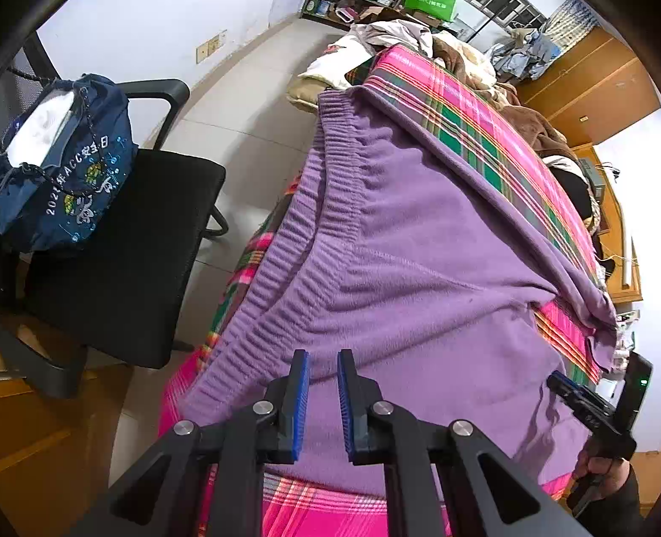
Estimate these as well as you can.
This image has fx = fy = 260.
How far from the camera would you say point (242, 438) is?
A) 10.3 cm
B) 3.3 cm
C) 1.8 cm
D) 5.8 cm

D)

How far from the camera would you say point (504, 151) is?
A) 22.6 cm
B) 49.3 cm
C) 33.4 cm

C)

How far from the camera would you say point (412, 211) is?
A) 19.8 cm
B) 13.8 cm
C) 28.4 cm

A)

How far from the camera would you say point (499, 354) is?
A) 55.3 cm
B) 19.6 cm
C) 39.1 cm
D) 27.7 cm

B)

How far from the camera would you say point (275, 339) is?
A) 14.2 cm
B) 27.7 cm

A)

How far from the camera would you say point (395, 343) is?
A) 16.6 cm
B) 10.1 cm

A)

